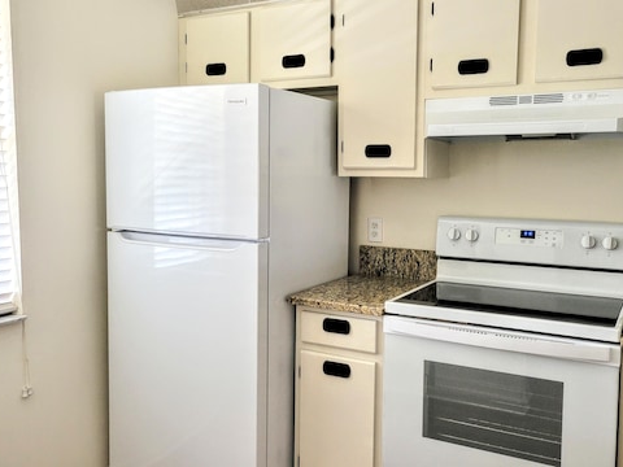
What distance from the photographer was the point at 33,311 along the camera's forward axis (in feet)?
7.35

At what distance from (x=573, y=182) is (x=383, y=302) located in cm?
88

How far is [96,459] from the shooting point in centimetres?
255

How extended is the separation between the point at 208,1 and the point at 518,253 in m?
1.70

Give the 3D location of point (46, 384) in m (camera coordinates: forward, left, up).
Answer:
(2.32, 0.99, -0.56)

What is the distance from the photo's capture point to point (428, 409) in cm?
204

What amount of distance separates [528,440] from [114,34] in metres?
2.15

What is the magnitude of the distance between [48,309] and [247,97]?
1083 mm

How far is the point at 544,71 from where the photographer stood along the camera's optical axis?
206 centimetres

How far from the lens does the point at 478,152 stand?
2.48 meters

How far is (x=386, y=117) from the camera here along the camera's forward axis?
2368 millimetres

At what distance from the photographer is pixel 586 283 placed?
7.32 feet

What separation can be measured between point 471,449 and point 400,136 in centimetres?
115

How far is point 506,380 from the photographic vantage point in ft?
6.23

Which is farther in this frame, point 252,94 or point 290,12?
point 290,12

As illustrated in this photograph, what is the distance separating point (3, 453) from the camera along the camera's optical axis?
2.17 metres

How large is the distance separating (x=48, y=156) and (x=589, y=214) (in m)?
2.02

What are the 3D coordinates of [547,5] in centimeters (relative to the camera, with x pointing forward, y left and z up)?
(204, -79, 77)

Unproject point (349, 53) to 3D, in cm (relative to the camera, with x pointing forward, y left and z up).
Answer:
(242, -15, 71)

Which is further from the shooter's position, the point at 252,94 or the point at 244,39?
the point at 244,39

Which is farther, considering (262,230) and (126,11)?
(126,11)
